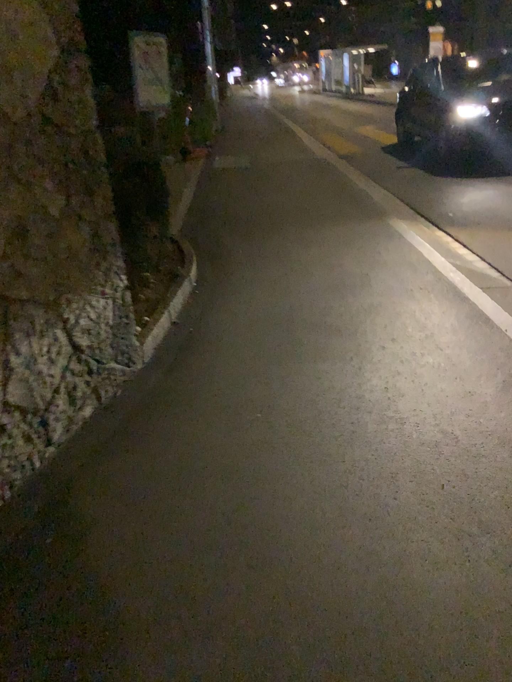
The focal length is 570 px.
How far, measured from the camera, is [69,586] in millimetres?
1757

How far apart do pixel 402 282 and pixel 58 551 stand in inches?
126

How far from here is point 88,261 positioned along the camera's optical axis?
8.53 feet

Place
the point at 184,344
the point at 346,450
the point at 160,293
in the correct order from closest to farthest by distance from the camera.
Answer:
the point at 346,450 → the point at 184,344 → the point at 160,293

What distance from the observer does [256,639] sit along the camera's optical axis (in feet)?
5.15

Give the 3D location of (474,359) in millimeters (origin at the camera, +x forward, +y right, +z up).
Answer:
(3066, 1186, -141)

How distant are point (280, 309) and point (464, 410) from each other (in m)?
1.58

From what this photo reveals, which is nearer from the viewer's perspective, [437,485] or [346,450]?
[437,485]

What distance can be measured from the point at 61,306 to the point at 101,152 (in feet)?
2.65

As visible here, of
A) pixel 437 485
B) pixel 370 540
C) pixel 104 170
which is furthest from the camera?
pixel 104 170

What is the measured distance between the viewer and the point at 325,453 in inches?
92.2

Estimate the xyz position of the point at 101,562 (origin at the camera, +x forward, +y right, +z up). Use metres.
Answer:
(1.84, -0.50, -0.74)

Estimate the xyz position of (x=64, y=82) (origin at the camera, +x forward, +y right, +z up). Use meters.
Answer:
(2.35, -0.79, 1.04)

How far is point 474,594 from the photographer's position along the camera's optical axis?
1.67 meters

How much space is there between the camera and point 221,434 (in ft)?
8.18

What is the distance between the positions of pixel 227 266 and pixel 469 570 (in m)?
3.42

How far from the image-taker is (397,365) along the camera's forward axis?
3.04 meters

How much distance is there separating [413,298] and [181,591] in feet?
9.24

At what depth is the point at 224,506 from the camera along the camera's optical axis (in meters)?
2.06

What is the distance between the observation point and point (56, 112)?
91.2 inches

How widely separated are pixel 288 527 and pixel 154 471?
0.62 metres

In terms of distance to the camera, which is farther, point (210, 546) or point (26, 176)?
point (26, 176)

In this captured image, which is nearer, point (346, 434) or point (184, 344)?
point (346, 434)
